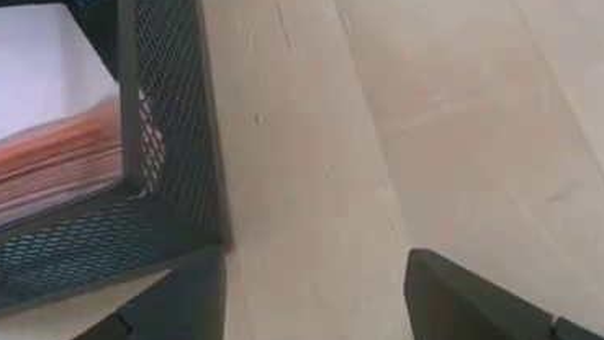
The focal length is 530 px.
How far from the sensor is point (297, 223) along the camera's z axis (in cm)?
14.6

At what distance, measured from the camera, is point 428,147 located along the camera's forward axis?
0.14 meters

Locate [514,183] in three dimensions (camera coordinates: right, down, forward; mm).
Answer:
(51, 3, 131)

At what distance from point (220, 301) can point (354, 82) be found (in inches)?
3.44

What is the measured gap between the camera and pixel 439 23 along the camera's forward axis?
157mm

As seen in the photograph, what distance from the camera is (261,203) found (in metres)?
0.15

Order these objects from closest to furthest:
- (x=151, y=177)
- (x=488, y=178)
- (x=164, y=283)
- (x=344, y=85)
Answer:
(x=164, y=283), (x=151, y=177), (x=488, y=178), (x=344, y=85)

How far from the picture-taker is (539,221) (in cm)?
12.5

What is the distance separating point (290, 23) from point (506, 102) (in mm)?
74

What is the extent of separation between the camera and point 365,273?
13.4cm

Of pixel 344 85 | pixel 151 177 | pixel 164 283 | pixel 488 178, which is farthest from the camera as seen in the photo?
pixel 344 85

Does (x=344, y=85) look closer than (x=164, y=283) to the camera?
No

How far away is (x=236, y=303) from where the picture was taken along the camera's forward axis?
14.3 cm

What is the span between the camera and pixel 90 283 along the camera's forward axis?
0.15 metres

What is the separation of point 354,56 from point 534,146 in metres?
0.06

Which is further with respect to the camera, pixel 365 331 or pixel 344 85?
pixel 344 85

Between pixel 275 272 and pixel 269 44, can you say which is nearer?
pixel 275 272

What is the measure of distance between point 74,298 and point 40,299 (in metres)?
0.01

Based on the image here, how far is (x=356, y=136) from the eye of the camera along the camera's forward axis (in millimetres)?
151

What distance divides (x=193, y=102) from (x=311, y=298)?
6.7 cm

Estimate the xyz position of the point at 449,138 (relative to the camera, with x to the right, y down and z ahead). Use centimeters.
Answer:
(3.8, -0.8, 14.2)

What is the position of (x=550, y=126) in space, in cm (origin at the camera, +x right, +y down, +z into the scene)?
(6.1, -1.0, 13.4)

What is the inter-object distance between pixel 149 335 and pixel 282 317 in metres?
0.07
